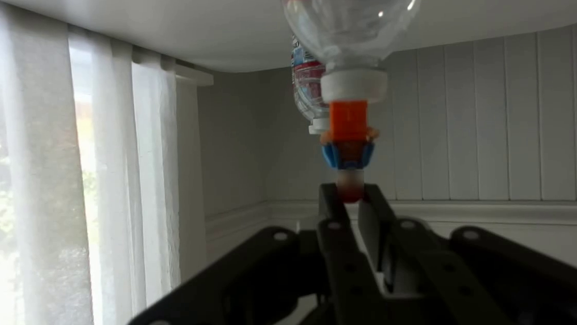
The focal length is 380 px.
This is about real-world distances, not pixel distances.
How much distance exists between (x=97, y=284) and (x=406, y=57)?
1003 mm

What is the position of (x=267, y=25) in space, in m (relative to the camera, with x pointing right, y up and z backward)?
(-0.036, 0.231, -0.636)

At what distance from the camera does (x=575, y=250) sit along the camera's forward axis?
1.047m

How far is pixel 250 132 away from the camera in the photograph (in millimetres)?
1308

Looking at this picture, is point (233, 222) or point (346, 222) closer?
point (346, 222)

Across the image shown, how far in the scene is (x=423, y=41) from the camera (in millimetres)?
772

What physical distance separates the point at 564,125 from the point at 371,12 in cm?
111.5

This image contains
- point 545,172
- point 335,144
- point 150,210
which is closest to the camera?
point 335,144

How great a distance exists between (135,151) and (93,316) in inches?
12.01

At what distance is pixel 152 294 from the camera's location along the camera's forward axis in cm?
81.0

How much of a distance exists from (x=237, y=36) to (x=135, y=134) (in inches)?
10.67

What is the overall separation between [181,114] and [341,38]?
785 millimetres

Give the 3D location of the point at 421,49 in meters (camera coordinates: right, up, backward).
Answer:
(0.395, 0.336, -1.134)

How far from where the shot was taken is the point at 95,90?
666 millimetres

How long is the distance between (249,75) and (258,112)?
5.29 inches

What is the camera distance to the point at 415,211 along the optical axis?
1.205 metres

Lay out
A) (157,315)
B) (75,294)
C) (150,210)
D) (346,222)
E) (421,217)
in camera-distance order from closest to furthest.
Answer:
(157,315) → (346,222) → (75,294) → (150,210) → (421,217)

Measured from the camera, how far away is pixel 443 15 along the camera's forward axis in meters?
0.621

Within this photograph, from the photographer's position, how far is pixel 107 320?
0.692 meters

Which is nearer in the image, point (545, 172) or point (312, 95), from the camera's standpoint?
point (312, 95)

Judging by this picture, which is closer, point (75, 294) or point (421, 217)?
point (75, 294)

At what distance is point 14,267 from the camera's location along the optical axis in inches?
21.55

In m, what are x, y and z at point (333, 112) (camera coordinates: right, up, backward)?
(0.019, 0.021, -0.160)
